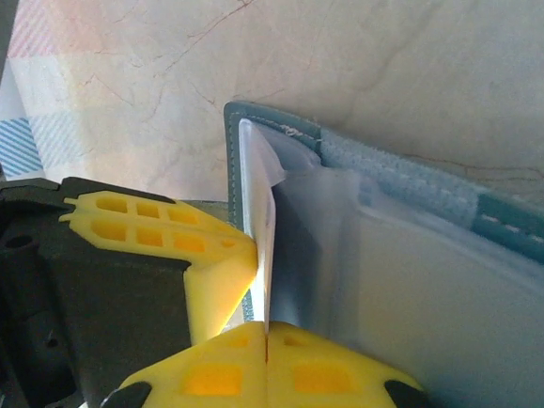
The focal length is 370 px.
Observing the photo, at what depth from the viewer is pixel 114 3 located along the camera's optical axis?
0.591 feet

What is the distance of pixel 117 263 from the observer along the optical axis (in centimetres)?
9.3

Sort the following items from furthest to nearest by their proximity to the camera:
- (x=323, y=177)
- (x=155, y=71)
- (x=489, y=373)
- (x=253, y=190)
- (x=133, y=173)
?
1. (x=133, y=173)
2. (x=155, y=71)
3. (x=253, y=190)
4. (x=323, y=177)
5. (x=489, y=373)

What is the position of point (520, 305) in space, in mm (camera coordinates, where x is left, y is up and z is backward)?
(-42, -17, -63)

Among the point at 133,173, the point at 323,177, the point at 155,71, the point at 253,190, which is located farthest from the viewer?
the point at 133,173

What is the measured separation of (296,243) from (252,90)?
0.052 m

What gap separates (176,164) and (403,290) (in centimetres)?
13.2

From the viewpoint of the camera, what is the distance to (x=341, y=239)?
9.4cm

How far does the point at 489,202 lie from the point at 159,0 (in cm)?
14.2

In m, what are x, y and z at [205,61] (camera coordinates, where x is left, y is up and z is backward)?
(0.025, 0.053, -0.135)

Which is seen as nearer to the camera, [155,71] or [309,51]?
[309,51]

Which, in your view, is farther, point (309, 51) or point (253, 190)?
point (253, 190)

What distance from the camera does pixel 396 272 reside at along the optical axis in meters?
0.082

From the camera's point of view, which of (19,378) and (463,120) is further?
(19,378)

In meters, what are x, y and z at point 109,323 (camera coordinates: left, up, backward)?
(0.044, -0.032, -0.098)

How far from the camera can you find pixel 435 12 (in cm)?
7.1

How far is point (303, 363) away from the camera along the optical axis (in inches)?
2.78

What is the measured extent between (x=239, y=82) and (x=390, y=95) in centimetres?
5.7

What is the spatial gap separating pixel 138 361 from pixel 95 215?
0.148 feet

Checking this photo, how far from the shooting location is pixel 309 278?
0.345 feet

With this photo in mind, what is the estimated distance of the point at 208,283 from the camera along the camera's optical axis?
0.107m

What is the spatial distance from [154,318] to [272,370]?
0.049 meters

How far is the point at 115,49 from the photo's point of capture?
7.75 inches
